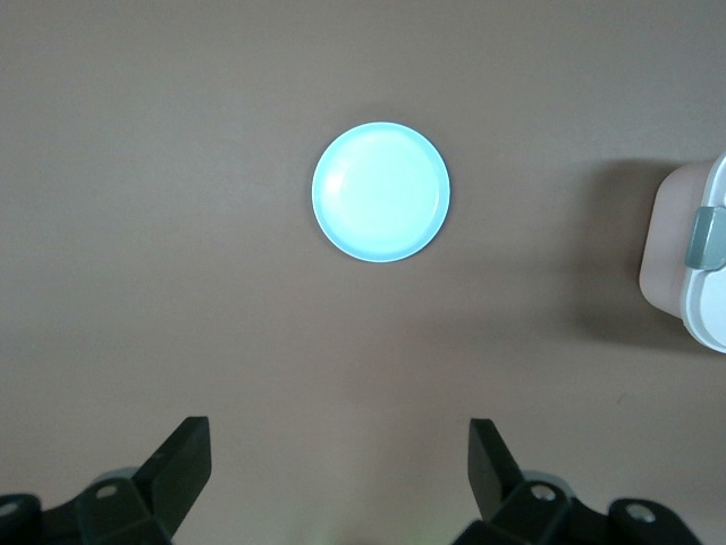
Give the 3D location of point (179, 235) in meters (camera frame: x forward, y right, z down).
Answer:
(0.628, -0.268, -0.060)

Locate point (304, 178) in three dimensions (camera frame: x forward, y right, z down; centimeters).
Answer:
(61.0, -8.6, -13.6)

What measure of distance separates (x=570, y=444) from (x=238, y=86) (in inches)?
27.49

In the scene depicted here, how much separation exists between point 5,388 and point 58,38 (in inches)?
20.57

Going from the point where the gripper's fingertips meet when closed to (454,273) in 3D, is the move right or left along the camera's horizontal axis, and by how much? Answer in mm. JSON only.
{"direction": "right", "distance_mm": 134}

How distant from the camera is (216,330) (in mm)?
646

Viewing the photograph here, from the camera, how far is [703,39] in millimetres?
563

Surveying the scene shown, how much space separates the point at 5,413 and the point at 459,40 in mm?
869

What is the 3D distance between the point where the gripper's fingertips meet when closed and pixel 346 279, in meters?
0.467

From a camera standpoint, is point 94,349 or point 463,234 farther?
point 94,349

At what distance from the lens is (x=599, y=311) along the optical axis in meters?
0.619

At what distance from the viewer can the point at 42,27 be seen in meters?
0.594

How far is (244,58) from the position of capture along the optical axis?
0.590 m

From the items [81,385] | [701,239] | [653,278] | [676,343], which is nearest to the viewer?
[701,239]

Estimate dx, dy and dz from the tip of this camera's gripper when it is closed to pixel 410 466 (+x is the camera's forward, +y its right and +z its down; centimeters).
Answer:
(50.0, 7.6, 22.4)

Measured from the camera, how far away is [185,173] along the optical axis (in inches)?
24.21

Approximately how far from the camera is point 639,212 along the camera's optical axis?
0.597 m

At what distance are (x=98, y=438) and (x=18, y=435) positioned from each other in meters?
0.126

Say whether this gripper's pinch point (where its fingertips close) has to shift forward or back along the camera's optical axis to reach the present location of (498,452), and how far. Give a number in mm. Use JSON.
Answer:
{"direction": "back", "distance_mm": 38}

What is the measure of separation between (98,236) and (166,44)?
0.935ft

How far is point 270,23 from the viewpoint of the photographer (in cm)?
58.2

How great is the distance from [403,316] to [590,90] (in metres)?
0.393

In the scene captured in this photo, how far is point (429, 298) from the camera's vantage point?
2.055 feet

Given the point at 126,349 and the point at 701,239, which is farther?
the point at 126,349

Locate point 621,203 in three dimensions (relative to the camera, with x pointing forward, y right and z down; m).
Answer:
(0.596, 0.347, -0.100)

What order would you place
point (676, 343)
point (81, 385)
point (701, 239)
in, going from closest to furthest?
point (701, 239) → point (676, 343) → point (81, 385)

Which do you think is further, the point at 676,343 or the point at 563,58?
the point at 676,343
